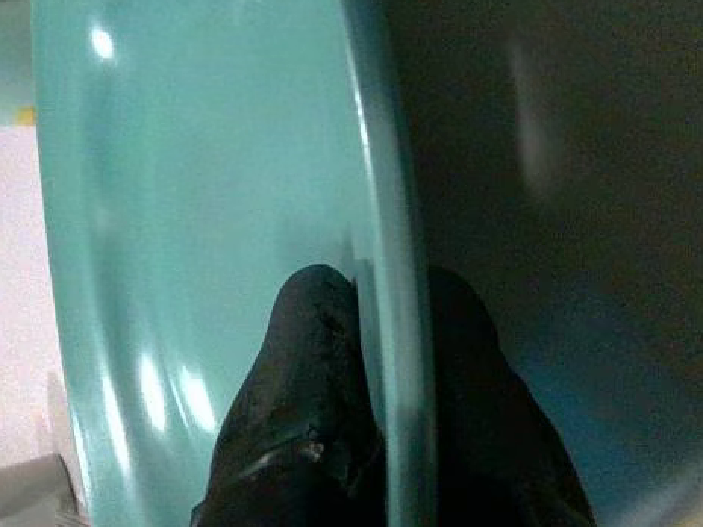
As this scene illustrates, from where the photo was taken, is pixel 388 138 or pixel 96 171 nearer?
pixel 388 138

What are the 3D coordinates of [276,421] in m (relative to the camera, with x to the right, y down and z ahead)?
(-0.008, 0.016, 0.063)

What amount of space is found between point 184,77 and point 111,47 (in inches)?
1.90

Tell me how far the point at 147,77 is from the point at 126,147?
30 millimetres

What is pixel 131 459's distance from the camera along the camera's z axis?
19.9 cm

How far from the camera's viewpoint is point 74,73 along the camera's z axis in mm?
192

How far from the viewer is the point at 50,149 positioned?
20.8 cm

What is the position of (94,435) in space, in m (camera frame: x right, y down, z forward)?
(-0.089, 0.059, 0.209)

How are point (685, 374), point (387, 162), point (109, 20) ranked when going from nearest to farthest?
1. point (387, 162)
2. point (685, 374)
3. point (109, 20)

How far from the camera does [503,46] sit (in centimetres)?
10.7

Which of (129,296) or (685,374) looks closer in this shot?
(685,374)

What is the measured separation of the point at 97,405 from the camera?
0.211 m

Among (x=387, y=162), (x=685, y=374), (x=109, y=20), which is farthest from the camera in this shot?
(x=109, y=20)

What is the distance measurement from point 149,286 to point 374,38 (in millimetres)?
157

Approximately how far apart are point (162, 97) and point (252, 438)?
0.392 ft

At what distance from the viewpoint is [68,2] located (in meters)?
0.173

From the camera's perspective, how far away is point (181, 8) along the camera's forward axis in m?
0.136

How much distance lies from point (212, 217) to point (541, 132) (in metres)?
0.082

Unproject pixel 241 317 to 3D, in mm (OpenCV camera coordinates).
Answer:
(-27, 13, 149)

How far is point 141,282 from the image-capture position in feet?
0.648

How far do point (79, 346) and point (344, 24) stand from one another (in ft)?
0.640

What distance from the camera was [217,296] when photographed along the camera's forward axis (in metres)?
0.159

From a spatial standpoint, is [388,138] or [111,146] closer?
[388,138]
